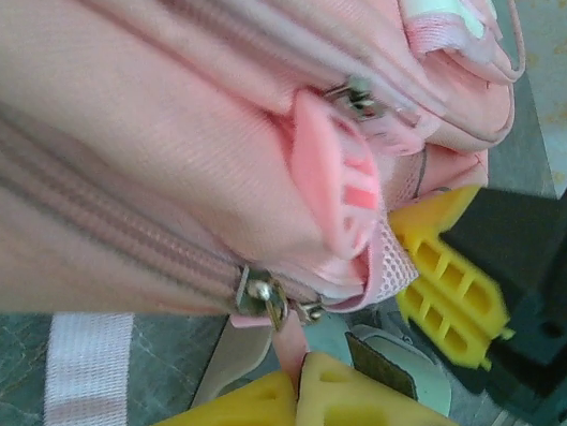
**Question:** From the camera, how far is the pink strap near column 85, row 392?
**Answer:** About 6.1in from the camera.

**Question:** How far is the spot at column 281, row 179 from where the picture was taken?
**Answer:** About 3.5in from the camera.

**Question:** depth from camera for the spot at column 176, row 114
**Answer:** 3.0in or so.

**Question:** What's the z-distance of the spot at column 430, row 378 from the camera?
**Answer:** About 8.4in.

